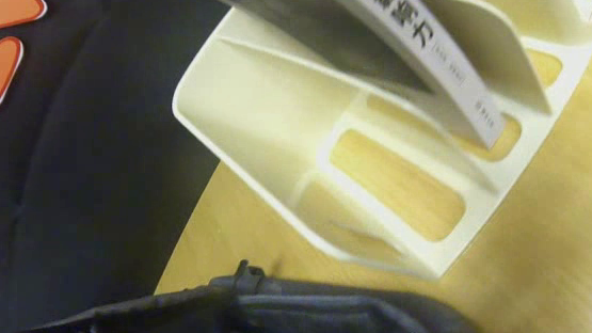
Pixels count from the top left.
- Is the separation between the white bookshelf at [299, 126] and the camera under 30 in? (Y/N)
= Y
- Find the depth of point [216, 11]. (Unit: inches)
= 17.8
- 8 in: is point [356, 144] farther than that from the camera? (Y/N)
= Y
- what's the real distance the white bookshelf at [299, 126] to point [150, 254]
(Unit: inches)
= 18.0
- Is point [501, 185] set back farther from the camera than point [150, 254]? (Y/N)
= N
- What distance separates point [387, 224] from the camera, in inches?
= 11.4
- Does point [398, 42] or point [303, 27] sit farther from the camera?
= point [303, 27]
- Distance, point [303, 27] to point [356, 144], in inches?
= 6.3
